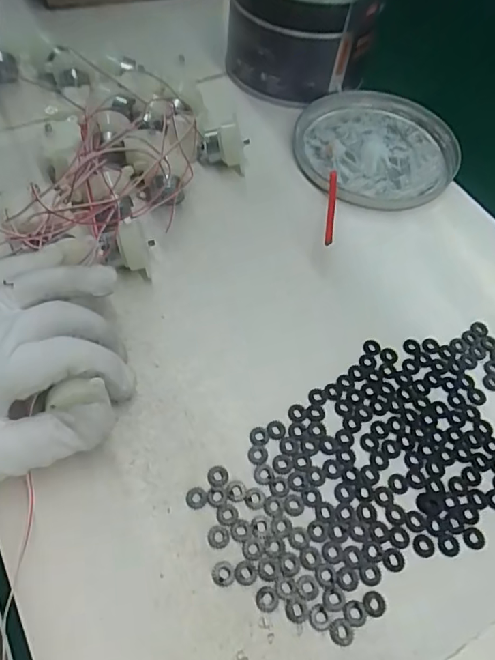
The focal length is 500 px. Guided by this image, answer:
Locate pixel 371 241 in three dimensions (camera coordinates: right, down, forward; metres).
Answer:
(0.088, -0.063, 0.357)

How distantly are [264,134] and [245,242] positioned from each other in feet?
0.343

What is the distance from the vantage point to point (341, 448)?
10.84 inches

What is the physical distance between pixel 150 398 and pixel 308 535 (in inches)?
4.35

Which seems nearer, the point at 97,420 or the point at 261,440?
the point at 97,420

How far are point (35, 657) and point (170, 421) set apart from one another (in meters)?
0.119

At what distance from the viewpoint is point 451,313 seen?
0.330 m

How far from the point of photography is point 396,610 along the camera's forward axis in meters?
0.236

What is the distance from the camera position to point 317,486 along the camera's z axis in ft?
0.865

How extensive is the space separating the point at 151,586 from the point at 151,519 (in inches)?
1.16

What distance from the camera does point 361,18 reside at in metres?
0.392

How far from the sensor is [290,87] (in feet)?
1.394

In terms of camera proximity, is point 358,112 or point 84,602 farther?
point 358,112

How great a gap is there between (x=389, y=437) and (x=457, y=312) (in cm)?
10.3

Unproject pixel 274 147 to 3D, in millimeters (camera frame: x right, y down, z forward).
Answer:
(21, -145, 397)

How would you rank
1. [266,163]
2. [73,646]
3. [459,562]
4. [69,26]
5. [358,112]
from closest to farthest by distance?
[73,646], [459,562], [266,163], [358,112], [69,26]

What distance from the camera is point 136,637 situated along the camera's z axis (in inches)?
8.65

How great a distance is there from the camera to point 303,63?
40.6 cm

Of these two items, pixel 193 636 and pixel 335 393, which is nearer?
pixel 193 636

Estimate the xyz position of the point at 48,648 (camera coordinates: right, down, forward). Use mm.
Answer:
(-86, 137, 215)

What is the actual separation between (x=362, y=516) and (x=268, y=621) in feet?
0.223

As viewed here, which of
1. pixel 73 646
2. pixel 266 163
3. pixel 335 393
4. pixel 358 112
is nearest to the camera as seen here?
pixel 73 646

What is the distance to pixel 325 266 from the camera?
350 millimetres
